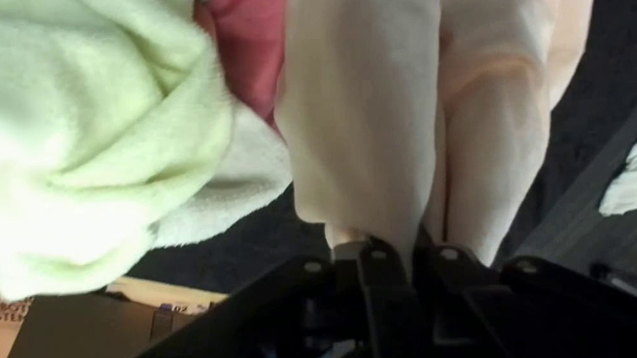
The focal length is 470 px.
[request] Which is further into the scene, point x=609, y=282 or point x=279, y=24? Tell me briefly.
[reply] Between point x=609, y=282 and point x=279, y=24, the more distant from the lens is point x=609, y=282.
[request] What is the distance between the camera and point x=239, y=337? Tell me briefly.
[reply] Along the camera's viewing axis, point x=239, y=337 is 9.4 centimetres out.
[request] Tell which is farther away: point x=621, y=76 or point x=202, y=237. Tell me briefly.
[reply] Measured from the camera, the farther of point x=621, y=76 and point x=202, y=237 is point x=621, y=76.
